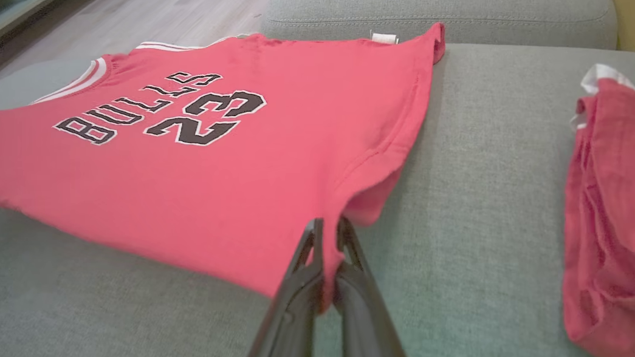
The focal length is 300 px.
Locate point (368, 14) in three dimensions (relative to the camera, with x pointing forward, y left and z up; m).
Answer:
(0.467, -0.077, 0.247)

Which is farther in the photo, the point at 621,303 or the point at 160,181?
the point at 160,181

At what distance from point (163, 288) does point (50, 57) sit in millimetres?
1934

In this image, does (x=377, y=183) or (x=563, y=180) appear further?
(x=563, y=180)

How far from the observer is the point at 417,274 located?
16.4cm

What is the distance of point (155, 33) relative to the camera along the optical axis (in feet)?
4.735

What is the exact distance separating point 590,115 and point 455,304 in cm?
12.8

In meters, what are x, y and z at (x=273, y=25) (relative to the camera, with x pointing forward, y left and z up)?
(0.523, 0.074, 0.257)

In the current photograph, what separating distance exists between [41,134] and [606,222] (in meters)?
0.390

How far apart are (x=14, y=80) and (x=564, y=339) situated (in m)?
0.729

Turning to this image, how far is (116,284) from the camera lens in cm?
19.4

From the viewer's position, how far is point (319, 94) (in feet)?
0.865

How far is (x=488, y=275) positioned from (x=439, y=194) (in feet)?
0.189

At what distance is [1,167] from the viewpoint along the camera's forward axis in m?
0.221

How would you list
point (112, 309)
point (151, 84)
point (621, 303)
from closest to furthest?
point (621, 303) < point (112, 309) < point (151, 84)

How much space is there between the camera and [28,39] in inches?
69.35

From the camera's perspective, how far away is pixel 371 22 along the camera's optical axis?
465 millimetres

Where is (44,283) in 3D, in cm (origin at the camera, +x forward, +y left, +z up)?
(20.7, 19.7, -7.5)

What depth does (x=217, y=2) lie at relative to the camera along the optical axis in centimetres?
152.7

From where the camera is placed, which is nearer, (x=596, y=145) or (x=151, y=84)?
(x=596, y=145)

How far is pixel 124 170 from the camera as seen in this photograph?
21.5 centimetres

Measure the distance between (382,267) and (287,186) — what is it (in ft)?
0.243

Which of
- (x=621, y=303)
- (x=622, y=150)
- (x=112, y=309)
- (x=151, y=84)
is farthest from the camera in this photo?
(x=151, y=84)
